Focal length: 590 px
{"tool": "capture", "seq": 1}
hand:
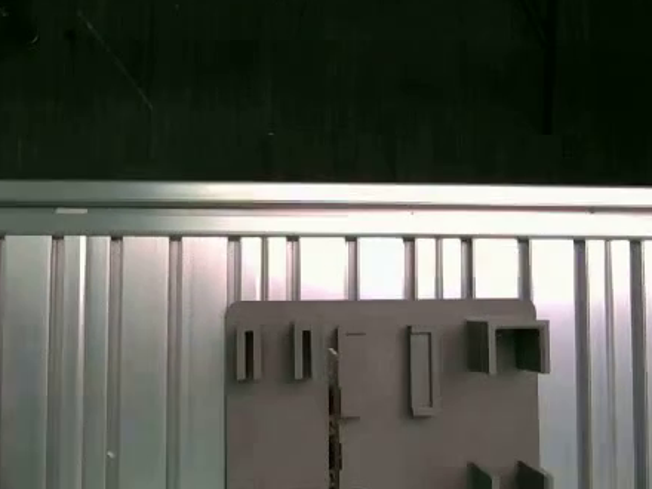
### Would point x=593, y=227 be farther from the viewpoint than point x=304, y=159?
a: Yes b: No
b

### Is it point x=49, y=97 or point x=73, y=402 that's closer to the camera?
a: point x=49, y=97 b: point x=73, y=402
b

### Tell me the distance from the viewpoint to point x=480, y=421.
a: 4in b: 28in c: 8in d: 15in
d

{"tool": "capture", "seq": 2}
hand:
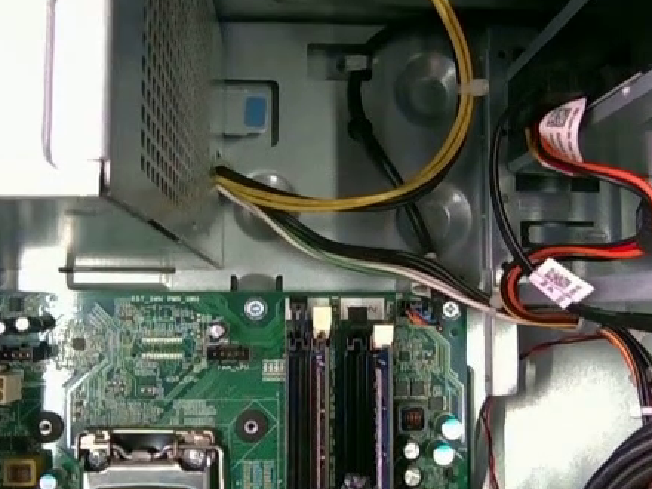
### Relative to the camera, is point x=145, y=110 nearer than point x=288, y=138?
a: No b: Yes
b

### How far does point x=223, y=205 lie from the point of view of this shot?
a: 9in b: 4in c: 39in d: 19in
a

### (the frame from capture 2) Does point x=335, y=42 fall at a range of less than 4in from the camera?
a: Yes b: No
b

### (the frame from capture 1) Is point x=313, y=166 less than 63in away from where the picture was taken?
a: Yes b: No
a

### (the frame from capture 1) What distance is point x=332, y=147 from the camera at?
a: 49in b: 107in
a

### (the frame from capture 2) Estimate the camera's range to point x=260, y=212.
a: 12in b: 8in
b

